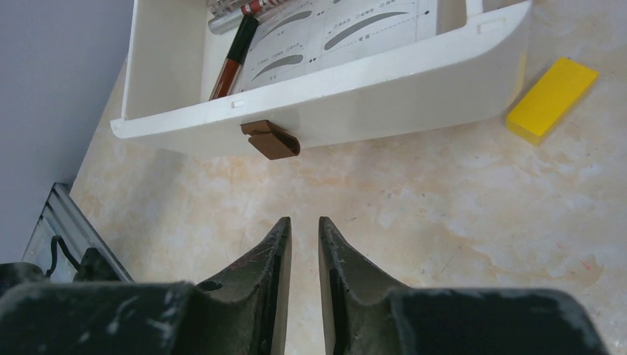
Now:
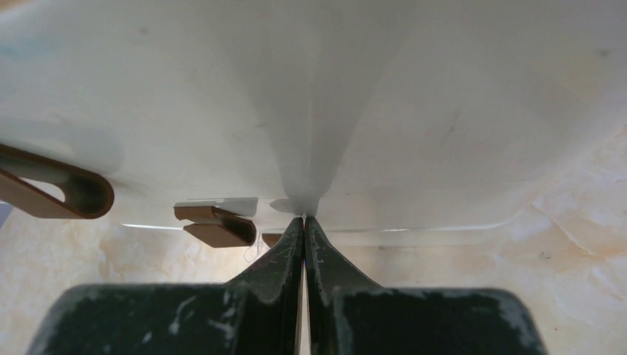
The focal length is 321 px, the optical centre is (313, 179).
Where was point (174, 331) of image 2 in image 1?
on the gripper
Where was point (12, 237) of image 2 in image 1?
[119, 98]
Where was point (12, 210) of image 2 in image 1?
[117, 81]
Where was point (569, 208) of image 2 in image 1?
out of view
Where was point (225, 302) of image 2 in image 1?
on the gripper
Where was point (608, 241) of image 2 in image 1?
out of view
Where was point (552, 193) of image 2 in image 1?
out of view
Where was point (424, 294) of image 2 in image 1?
on the gripper
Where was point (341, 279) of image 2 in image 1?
on the gripper
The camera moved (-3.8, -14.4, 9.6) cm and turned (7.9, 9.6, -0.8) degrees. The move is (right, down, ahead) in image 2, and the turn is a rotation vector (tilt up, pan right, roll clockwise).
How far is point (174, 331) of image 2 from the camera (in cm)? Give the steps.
Match in image 1: it moves with the camera, so can't triangulate
Depth by eye ≈ 3.1 cm
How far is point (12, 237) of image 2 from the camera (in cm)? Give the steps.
Match in image 1: (119, 98)
Lens distortion: small
Without the rotation = (119, 98) rotated by (-7.9, -9.6, 0.8) degrees = (44, 133)
Shift in y = 133 − 237 = -104 px
Pixels from centre = 133 − 179 = -46 px
Depth = (focal length × move down − pixels from centre × move ahead) ÷ shift = (321 × (-14.4) − (-46) × 9.6) ÷ (-104) = (-4622.4 − (-441.6)) ÷ (-104) = -4180.8 ÷ (-104) = 40.2 cm
